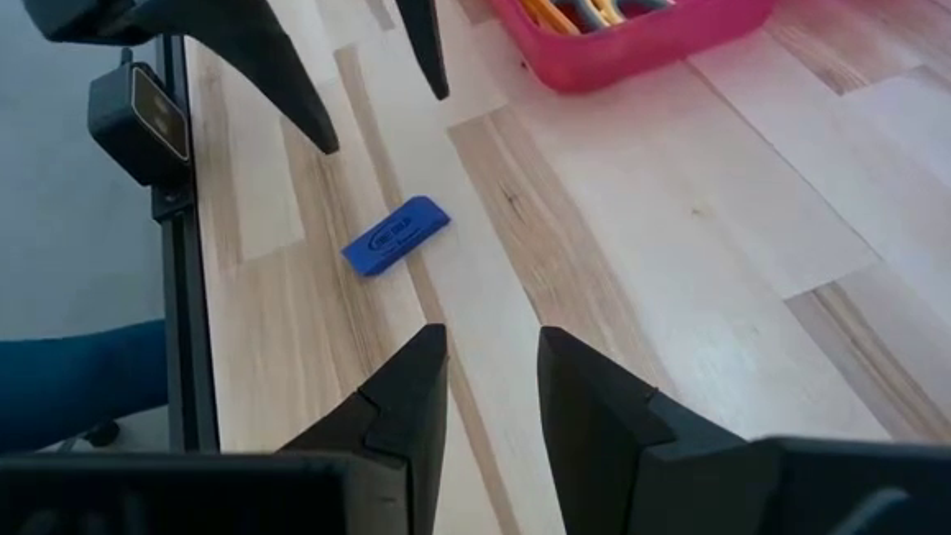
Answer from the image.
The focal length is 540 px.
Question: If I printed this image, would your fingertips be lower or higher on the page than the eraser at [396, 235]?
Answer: lower

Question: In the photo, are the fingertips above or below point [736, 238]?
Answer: below

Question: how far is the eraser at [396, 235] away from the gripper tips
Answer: approx 0.149 metres

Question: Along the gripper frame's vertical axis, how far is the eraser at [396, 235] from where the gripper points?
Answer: 0.024 metres down

